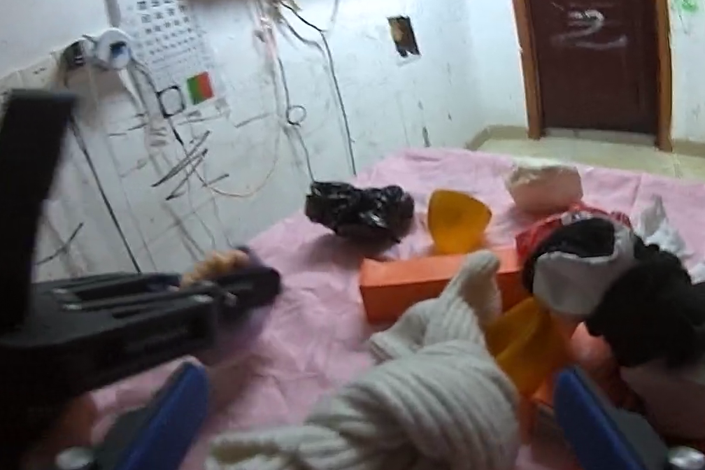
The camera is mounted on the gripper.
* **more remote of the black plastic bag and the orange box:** The black plastic bag
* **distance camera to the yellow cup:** 262 millimetres
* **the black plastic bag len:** 77 millimetres
